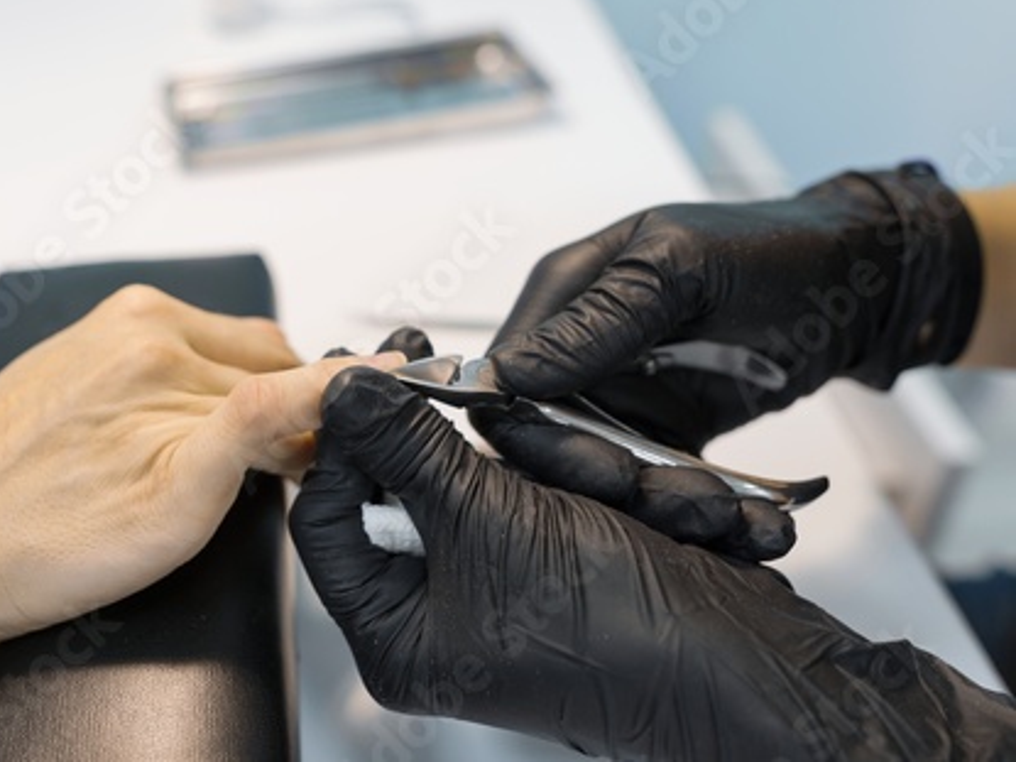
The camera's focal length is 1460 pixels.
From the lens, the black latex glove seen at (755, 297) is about 49 cm away.
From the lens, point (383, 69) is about 76 cm away.
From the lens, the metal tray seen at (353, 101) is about 73 cm away.
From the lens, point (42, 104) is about 74 cm away.
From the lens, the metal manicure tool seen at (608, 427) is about 45 cm away.
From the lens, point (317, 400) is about 42 cm away.
